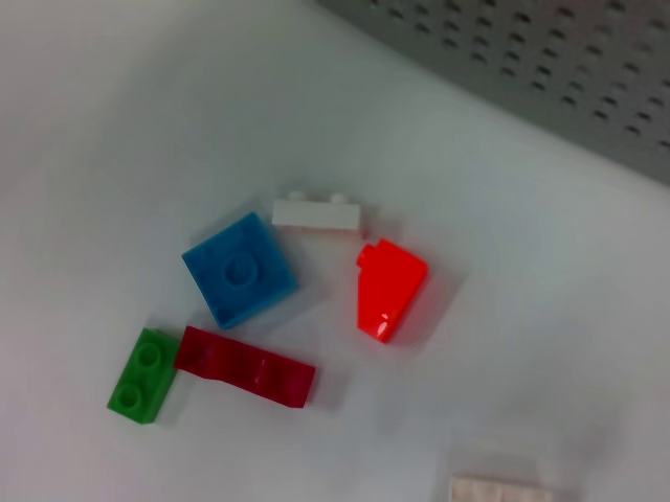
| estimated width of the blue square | 3.2 cm |
